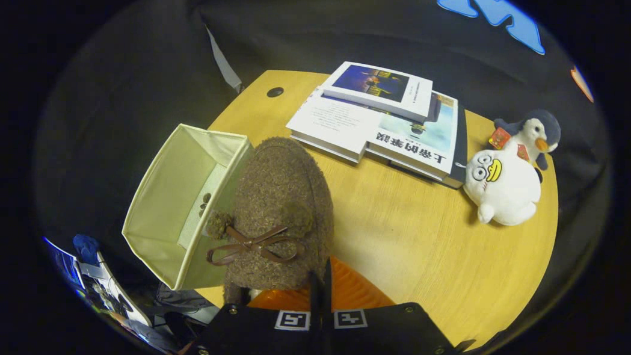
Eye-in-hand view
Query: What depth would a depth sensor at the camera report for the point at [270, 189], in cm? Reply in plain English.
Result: It's about 11.9cm away.
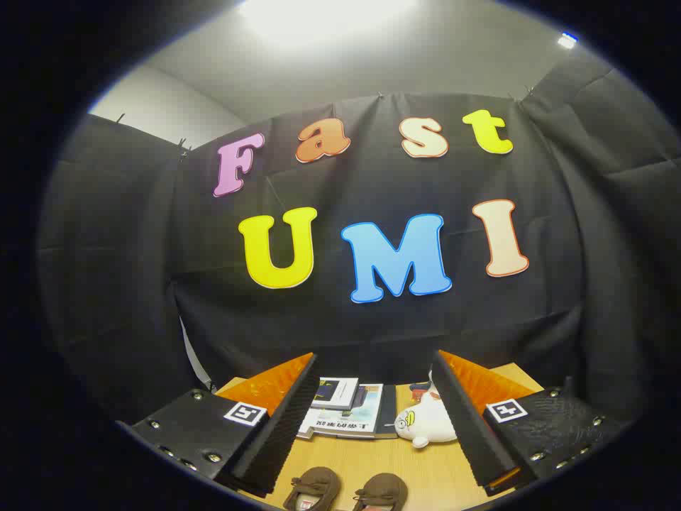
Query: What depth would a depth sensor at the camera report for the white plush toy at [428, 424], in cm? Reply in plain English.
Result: It's about 33.8cm away.
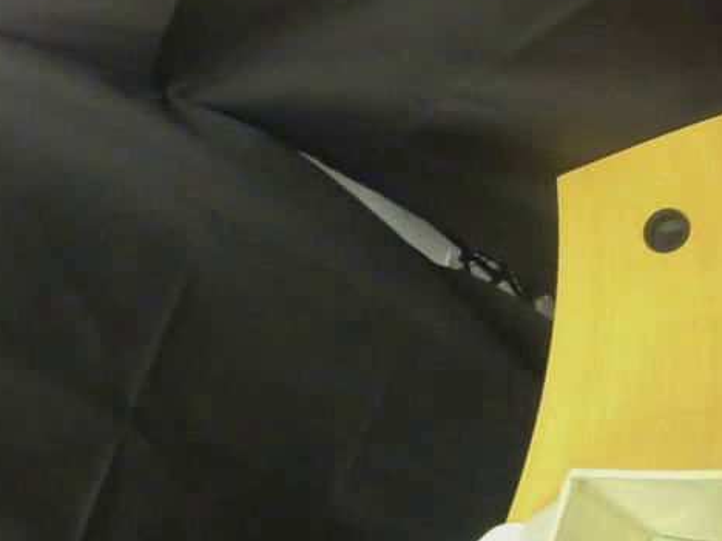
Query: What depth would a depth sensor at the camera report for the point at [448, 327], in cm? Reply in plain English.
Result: It's about 91.5cm away.
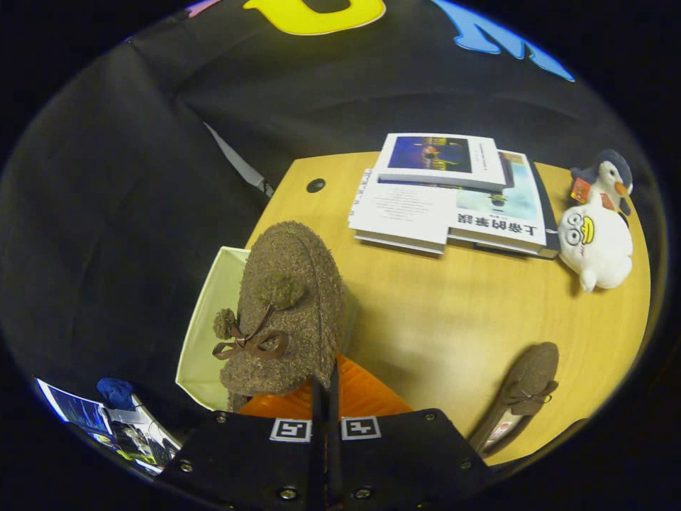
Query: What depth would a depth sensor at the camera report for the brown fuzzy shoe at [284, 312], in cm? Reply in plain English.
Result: It's about 12.1cm away.
